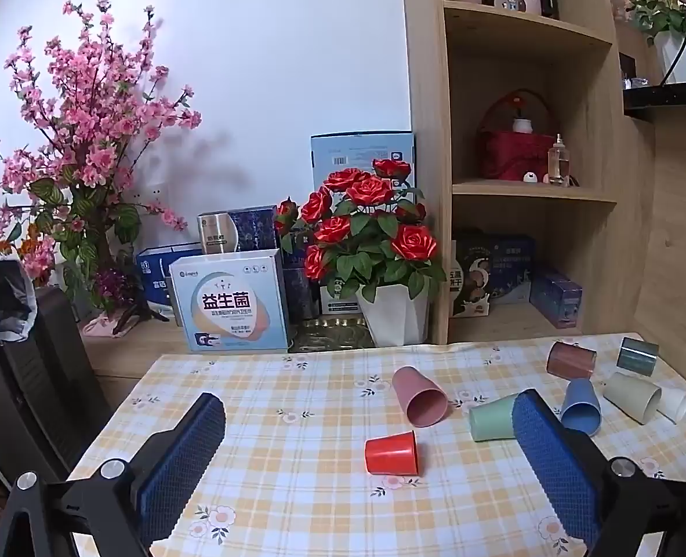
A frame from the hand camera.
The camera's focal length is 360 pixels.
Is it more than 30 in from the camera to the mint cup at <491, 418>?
no
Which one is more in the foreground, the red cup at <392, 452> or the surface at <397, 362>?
red cup at <392, 452>
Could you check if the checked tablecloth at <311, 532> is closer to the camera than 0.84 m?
yes
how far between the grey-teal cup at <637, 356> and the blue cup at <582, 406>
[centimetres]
24.1
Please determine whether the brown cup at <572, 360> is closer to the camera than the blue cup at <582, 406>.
no
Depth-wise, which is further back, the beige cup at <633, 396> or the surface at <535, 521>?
beige cup at <633, 396>
